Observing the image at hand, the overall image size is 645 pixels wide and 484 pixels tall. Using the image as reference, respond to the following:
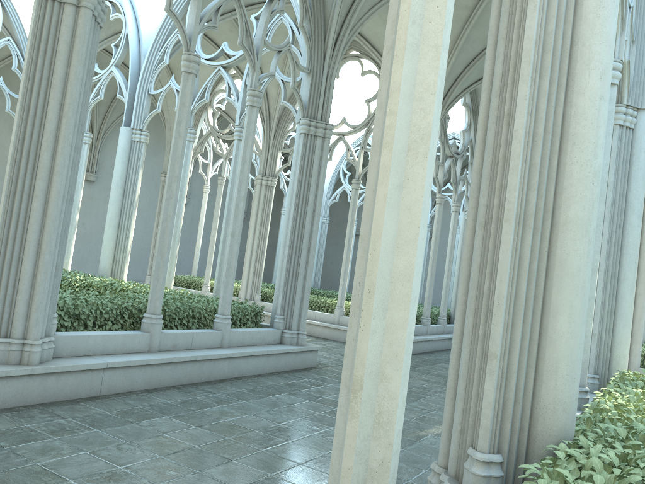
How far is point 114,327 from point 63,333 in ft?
2.91

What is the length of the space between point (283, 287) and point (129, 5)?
7.82 metres

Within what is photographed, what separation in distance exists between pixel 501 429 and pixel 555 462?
272 millimetres

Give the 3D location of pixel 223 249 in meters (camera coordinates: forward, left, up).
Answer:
(10.21, 1.81, -0.13)

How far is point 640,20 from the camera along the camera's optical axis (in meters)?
6.81

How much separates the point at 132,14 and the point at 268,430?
10.5 m

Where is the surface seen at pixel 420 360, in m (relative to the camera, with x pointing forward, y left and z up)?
(12.07, -2.12, -2.55)

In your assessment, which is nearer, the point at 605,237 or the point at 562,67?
the point at 562,67

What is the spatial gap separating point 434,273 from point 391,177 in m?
13.4

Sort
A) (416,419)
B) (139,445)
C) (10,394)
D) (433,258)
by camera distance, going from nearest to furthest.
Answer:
1. (139,445)
2. (10,394)
3. (416,419)
4. (433,258)

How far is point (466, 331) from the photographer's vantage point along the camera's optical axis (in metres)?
3.01

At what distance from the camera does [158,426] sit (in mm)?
5033

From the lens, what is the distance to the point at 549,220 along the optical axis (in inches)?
111

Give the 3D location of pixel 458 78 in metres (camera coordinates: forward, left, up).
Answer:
(13.12, -3.20, 3.84)

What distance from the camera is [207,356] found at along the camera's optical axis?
7087 mm

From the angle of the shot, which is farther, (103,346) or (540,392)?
(103,346)

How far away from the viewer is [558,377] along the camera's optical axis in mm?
2765

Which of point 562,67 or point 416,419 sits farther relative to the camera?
point 416,419

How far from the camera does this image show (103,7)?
577cm

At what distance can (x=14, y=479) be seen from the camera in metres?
3.56

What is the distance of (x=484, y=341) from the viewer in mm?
2833

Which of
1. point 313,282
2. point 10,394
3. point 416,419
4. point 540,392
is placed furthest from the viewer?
point 313,282

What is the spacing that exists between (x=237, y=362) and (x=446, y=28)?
6629 millimetres
